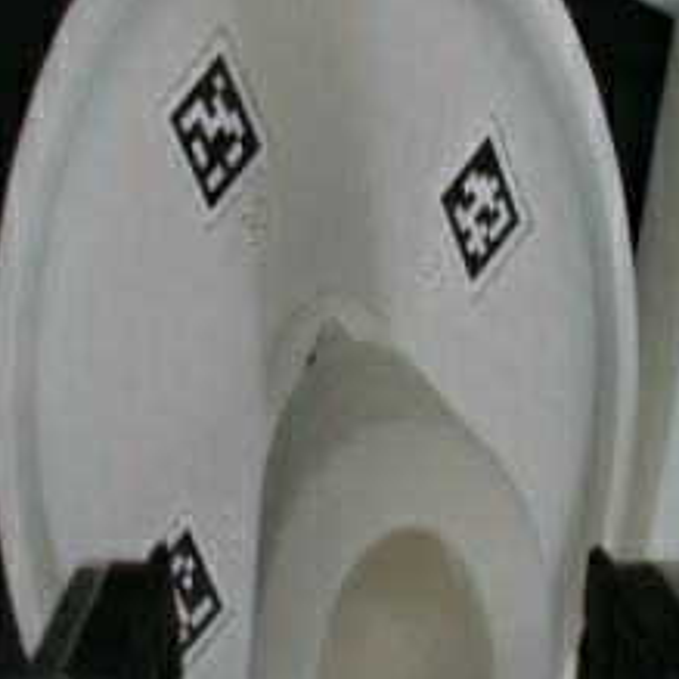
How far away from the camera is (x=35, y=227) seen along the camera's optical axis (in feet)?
0.485

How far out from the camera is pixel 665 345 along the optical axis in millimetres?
163

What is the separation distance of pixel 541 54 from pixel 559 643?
0.117 m

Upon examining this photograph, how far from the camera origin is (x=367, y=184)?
164 millimetres

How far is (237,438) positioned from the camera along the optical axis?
16.7 cm

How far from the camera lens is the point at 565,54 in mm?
158

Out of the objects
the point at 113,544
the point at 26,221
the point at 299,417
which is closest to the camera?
the point at 299,417

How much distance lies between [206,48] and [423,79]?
2.78 inches

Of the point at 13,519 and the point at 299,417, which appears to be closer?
the point at 299,417

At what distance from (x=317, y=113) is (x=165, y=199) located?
51 millimetres

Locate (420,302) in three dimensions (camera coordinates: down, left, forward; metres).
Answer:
(-0.007, -0.028, 0.170)

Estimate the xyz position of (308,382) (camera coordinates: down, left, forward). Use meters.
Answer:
(0.005, 0.006, 0.097)

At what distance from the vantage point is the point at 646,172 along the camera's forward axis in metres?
0.176

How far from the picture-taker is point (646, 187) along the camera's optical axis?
177 mm

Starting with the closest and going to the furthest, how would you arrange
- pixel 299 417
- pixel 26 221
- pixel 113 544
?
pixel 299 417 → pixel 26 221 → pixel 113 544

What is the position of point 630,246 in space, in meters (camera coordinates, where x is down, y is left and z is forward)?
(-0.017, -0.097, 0.163)

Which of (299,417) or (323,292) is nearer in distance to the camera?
(299,417)

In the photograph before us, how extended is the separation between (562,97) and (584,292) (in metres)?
0.040

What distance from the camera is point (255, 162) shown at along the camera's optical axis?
160mm

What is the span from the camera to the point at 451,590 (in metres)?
0.075
